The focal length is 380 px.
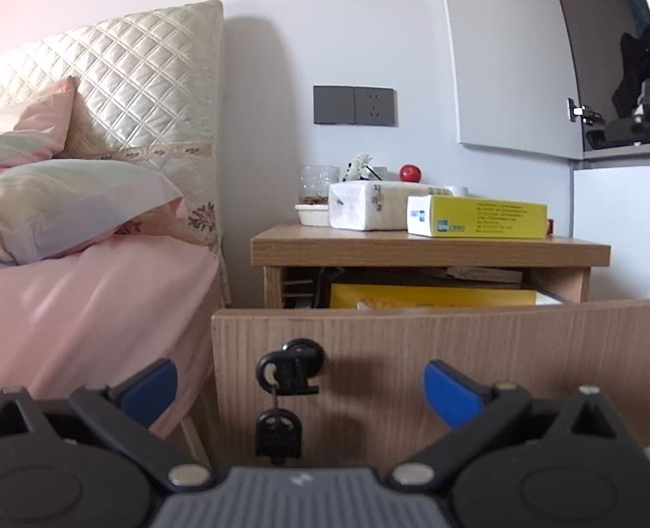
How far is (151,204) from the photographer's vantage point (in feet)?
1.471

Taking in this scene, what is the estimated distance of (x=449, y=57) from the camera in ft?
2.390

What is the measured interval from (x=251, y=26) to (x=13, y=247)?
0.669 metres

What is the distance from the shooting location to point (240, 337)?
191 mm

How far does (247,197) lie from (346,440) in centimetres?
62.5

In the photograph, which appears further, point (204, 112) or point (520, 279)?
point (204, 112)

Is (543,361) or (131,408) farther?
(543,361)

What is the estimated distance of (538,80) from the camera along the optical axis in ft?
2.345

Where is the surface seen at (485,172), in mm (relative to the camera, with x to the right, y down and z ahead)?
(354, -202, 772)

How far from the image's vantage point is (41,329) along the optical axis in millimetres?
185

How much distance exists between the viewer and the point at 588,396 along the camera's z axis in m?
0.078

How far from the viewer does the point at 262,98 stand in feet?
2.383

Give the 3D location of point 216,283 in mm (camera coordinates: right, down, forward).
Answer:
(-151, 27, 519)

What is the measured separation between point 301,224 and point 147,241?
0.740 ft

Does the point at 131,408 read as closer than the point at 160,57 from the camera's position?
Yes

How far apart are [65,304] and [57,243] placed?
15.6 centimetres

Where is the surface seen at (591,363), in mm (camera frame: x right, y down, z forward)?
(178, 64, 201)

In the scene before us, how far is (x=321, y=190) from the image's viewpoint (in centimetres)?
62.5

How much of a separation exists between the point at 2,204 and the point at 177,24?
0.512 meters

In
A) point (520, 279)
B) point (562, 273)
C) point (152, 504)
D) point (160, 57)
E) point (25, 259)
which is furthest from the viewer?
point (160, 57)

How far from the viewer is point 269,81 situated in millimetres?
721

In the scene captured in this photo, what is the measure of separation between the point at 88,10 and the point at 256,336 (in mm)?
986

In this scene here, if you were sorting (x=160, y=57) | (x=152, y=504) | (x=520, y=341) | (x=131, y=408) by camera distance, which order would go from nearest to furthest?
(x=152, y=504), (x=131, y=408), (x=520, y=341), (x=160, y=57)
